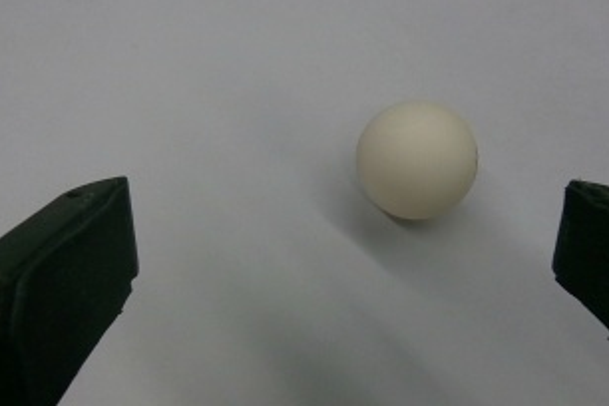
1. What's the grasp width for the ball? Report lengths in centimetres.
3.7 centimetres
2. From the camera, how far is the ball? Report lengths in centimetres.
13.0 centimetres
